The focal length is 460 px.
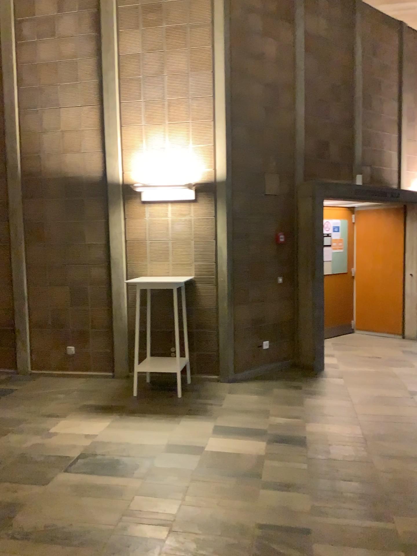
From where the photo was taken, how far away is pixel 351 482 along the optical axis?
295cm

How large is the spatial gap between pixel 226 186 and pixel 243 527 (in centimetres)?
334

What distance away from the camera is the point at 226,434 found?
370cm

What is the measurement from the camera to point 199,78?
4914mm

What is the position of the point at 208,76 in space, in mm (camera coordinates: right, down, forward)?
(9, -2083, 4902)

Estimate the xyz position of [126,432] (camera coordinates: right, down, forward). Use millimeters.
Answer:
(-664, 1303, 3746)

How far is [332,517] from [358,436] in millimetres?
1144

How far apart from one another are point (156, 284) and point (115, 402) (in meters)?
1.21

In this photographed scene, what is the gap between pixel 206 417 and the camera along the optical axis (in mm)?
4066

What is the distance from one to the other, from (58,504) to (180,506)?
28.8 inches

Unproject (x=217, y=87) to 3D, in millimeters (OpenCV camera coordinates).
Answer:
(101, -1960, 4883)

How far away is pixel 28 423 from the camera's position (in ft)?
13.0

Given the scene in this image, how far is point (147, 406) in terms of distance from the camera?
4340 millimetres

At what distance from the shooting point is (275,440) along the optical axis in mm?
3568

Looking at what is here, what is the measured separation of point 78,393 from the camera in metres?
4.69

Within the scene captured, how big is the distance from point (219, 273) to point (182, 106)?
1845 mm

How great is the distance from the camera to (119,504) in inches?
108
